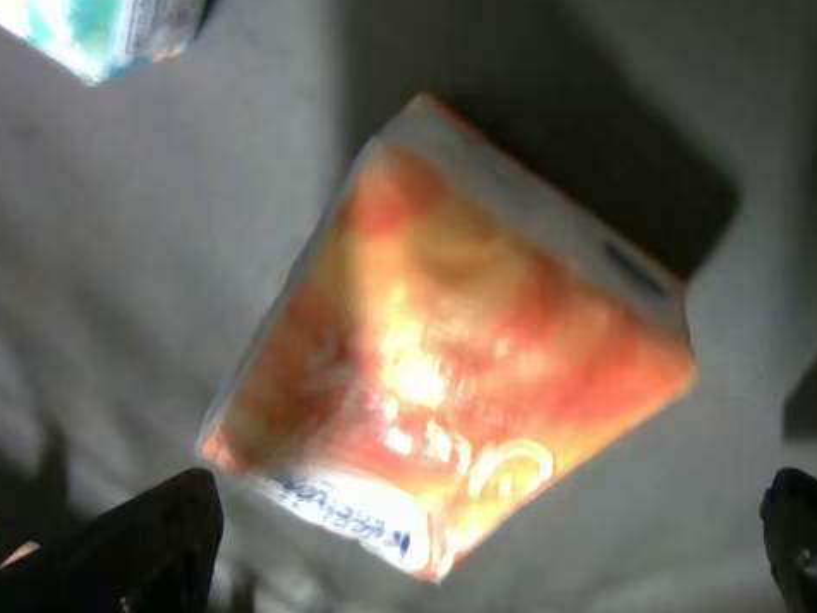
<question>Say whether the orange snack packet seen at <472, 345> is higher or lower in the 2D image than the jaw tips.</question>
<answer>Higher.</answer>
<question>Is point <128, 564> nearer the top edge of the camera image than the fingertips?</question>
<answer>No.</answer>
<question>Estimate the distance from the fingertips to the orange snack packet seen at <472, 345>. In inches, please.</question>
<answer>Approx. 1.5 in.</answer>
